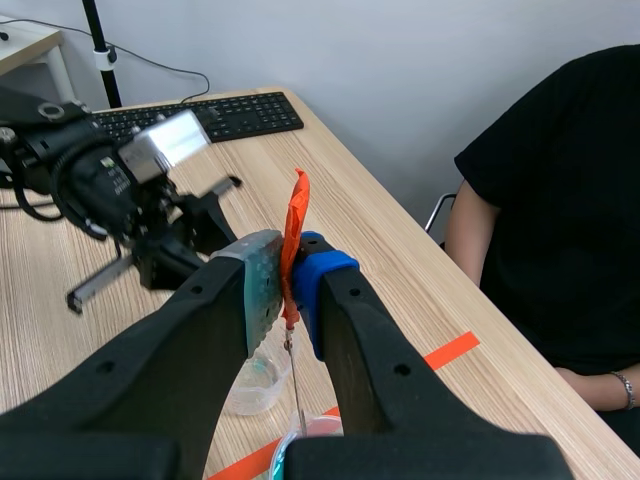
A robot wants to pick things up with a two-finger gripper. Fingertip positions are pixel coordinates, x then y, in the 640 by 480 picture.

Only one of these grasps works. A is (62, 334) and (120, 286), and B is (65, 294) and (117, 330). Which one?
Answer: B

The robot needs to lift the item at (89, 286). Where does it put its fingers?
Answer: [[79, 281], [141, 308]]

